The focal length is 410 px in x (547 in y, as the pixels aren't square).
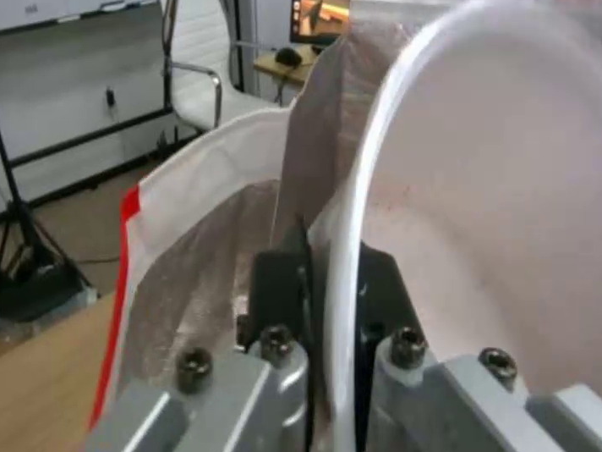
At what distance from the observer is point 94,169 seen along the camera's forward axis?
275.5 cm

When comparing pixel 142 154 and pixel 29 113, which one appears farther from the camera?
pixel 142 154

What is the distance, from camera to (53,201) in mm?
2613

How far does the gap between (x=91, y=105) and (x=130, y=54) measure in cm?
37.5

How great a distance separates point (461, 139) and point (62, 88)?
113.07 inches

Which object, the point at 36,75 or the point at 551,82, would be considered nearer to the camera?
the point at 551,82

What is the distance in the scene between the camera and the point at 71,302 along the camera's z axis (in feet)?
5.709

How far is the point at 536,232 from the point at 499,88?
0.202ft

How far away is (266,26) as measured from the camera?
331.5cm

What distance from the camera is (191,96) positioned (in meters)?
2.153

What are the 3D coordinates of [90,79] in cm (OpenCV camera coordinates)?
(-138.1, -72.0, 262.8)

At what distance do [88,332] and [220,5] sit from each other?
231.9 centimetres

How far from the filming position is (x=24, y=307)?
165.7cm

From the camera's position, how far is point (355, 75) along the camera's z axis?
1.021ft

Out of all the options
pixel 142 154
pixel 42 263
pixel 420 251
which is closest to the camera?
pixel 420 251

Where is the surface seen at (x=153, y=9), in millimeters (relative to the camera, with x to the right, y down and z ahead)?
(-1025, -1124, 2825)

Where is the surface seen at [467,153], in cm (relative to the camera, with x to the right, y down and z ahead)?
(8.0, -2.6, 20.2)

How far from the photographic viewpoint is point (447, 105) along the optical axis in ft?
0.616

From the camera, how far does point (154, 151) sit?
3.056 m

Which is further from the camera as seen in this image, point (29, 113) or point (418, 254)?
point (29, 113)

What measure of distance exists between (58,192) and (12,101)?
0.490 meters

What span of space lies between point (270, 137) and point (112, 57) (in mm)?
2893

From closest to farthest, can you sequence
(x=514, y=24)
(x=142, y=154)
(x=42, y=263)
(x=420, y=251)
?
(x=514, y=24) < (x=420, y=251) < (x=42, y=263) < (x=142, y=154)
